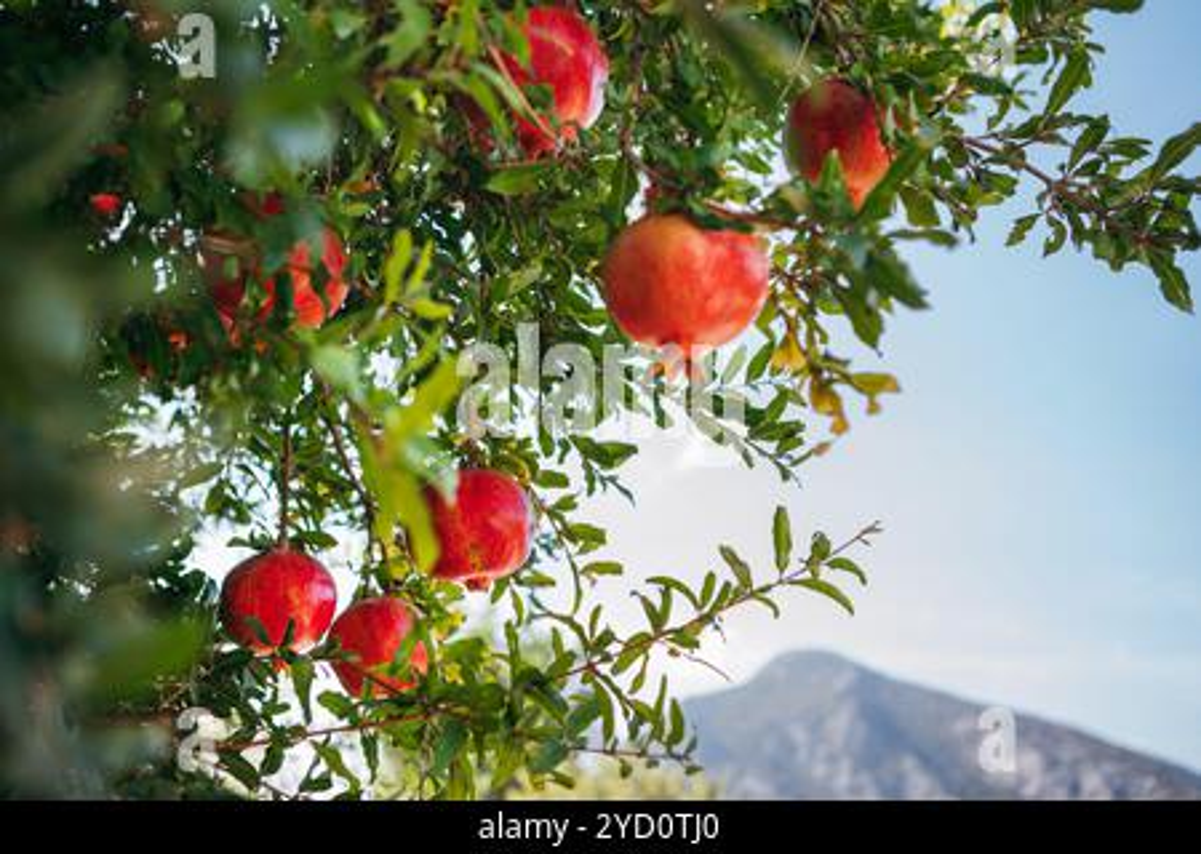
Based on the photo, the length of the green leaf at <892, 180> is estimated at 53 mm.
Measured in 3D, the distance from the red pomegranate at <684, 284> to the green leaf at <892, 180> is 138 mm.
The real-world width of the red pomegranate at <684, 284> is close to 97 mm.
